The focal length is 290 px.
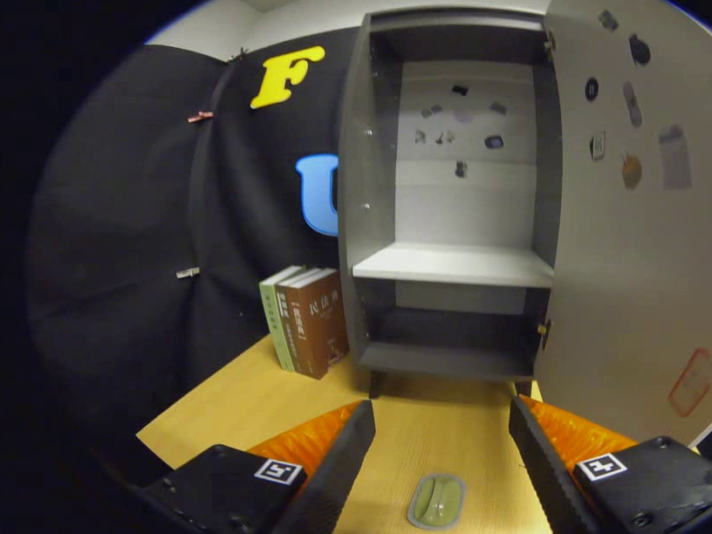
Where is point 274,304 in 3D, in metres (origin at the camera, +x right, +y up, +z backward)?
(-0.101, -0.049, -0.335)

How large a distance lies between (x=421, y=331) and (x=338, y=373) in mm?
137

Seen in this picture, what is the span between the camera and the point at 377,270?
0.25m

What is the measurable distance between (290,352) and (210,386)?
6.01 inches

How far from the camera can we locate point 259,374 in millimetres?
376

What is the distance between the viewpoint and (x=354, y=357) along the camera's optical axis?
28.3cm

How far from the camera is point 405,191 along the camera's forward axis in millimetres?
341

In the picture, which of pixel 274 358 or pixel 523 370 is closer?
pixel 523 370

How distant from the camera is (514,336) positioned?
280mm

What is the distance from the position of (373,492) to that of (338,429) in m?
0.17

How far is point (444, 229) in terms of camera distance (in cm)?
33.5

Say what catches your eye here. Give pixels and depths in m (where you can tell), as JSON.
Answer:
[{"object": "light wooden table", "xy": [243, 406]}, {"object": "open grey cabinet", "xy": [448, 358], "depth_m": 0.265}]

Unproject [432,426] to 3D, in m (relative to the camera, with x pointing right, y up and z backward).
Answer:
(0.069, -0.195, -0.254)

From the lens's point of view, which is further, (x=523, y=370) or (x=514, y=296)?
(x=514, y=296)

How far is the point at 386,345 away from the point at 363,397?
8.7cm

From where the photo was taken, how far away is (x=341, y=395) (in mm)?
322

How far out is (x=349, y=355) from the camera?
405mm

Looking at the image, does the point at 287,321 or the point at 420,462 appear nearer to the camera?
the point at 420,462
